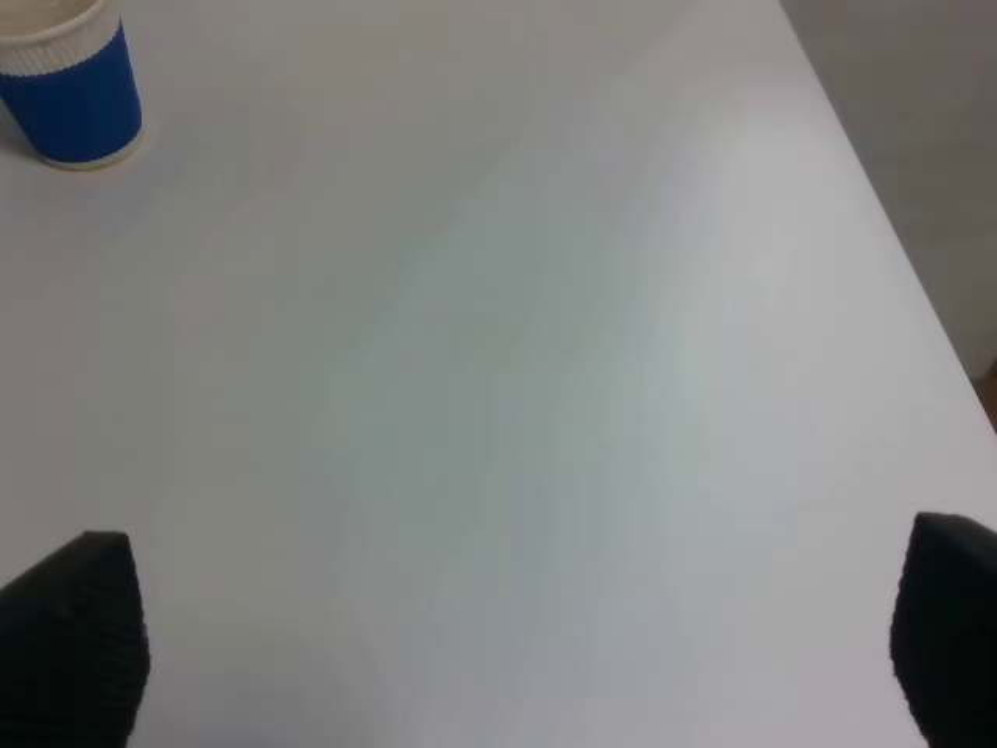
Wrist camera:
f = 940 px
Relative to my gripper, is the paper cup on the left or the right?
left
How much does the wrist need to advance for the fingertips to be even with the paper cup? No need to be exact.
383 mm
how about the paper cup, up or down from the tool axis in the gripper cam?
up
